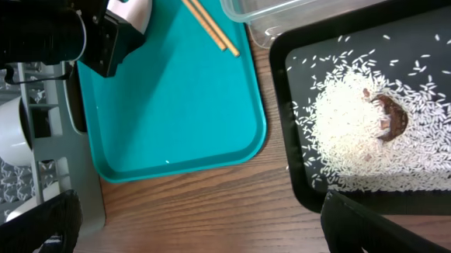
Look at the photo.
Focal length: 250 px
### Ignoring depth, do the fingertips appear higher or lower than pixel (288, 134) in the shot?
The fingertips are lower in the shot.

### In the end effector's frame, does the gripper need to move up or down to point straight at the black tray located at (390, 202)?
It's down.

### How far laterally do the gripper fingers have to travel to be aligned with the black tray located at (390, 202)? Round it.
About 7 inches to the right, I think.

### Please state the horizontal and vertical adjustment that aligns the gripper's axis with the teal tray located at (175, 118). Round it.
The gripper should go 1 inch to the left and 4 inches down.

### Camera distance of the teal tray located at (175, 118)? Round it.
15 inches, roughly.

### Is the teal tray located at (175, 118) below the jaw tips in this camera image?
No.

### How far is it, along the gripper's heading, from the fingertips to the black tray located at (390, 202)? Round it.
I'd say 5 inches.

